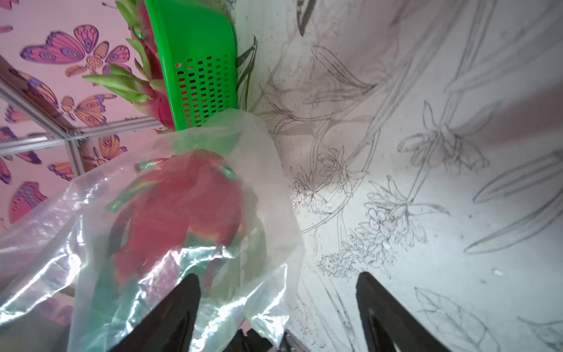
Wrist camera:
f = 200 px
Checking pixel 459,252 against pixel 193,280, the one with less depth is pixel 193,280.
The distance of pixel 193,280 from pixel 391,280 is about 151 millimetres.
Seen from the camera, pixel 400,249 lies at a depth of 143 millimetres.
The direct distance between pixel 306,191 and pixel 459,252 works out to 133 millimetres.
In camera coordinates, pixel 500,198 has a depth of 92 millimetres.
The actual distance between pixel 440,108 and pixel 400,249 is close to 92 millimetres.
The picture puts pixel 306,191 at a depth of 222 millimetres.
